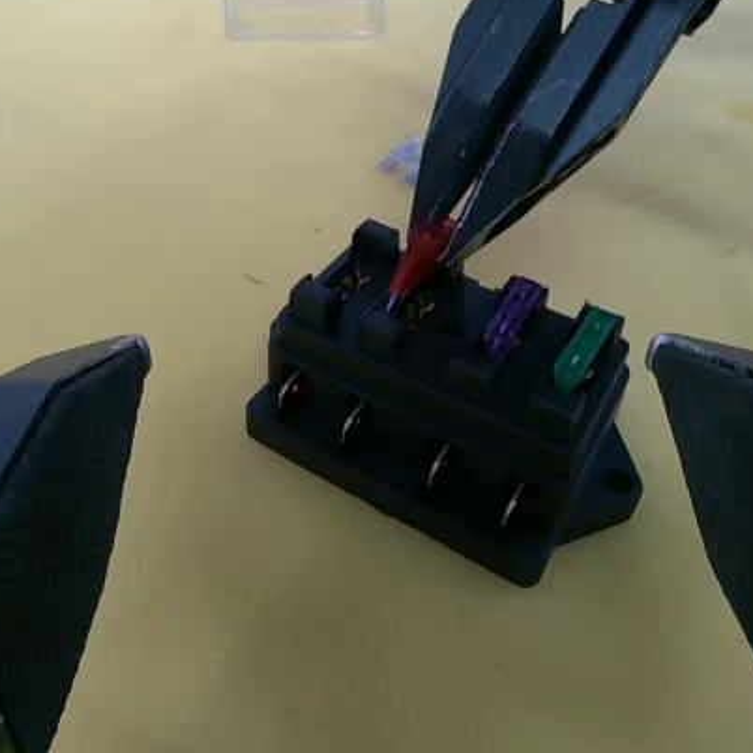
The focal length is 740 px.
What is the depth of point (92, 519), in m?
0.08
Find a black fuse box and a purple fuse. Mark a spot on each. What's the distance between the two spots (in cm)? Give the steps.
Black fuse box: at (461, 439), depth ≈ 12.7 cm
Purple fuse: at (523, 295), depth ≈ 13.3 cm
Gap across the image ≈ 2.8 cm
Depth gap = 13.3 - 12.7 = 0.6 cm
Total distance = √(gap across the image² + depth gap²) = √(2.8² + 0.6²) = 2.9 cm
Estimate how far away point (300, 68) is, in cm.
29.5
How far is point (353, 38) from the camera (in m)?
0.32
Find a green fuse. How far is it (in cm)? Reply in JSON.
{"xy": [574, 364], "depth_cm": 12.2}
